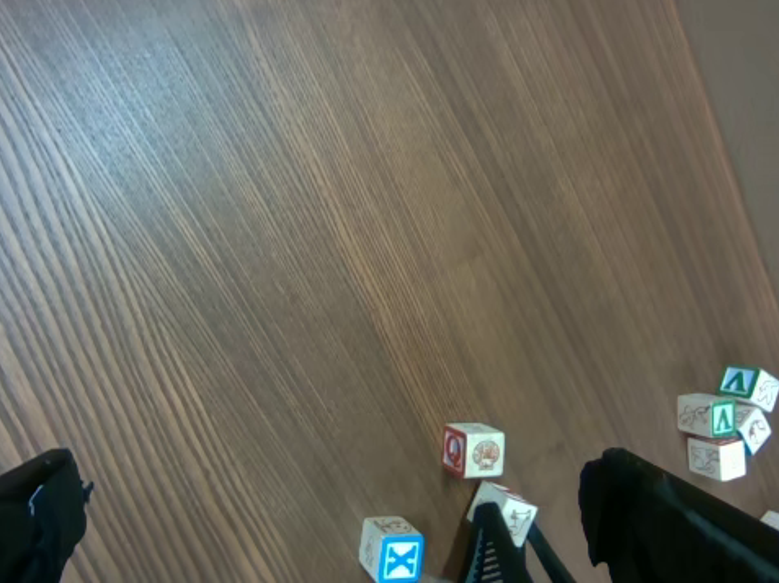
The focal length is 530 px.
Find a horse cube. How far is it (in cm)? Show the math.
Position in the image: (479, 438)
Edge pixels: (443, 450), (503, 450)
Size in the image = 503 − 443 = 60 px
Actual size ≈ 4.0 cm
Distance from the camera = focal length × actual size ÷ size in the image = 530 × 4.0 ÷ 60 = 35.3 cm
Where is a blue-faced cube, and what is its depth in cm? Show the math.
Position in the image: (392, 544)
Edge pixels: (360, 549), (425, 549)
Size in the image = 425 − 360 = 65 px
Actual size ≈ 4.2 cm
Distance from the camera = focal length × actual size ÷ size in the image = 530 × 4.2 ÷ 65 = 34.2 cm
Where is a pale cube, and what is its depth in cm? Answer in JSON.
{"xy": [520, 510], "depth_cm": 35.7}
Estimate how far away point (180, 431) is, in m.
0.315
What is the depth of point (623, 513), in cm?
8.5
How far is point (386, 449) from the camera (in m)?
0.361
